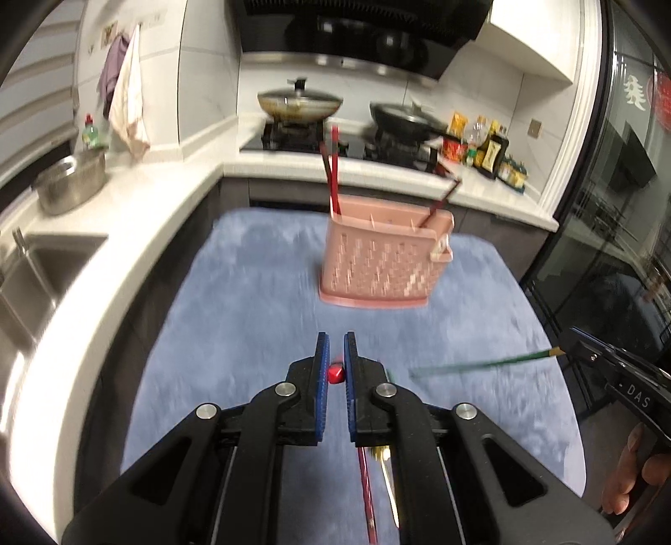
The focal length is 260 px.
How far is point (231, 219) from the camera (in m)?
0.524
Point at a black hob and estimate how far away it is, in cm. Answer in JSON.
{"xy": [392, 152], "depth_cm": 88.8}
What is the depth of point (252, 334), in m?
0.336
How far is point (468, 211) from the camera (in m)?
0.797
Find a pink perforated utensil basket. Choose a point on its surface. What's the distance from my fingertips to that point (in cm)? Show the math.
Where the fingertips would meet: at (335, 339), depth ≈ 13.1 cm
Pink perforated utensil basket: at (381, 262), depth ≈ 34.4 cm
Forward = object depth − fingertip depth = 34.4 − 13.1 = 21.3 cm
Right of the fingertips ≈ 6.0 cm
Down from the fingertips ≈ -4.8 cm
Distance = √(forward² + right² + down²) = √(21.3² + 6.0² + (-4.8)²) = 22.6 cm
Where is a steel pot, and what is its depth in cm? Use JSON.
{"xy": [297, 105], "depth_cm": 70.6}
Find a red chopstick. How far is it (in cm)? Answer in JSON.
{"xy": [367, 491], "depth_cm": 20.2}
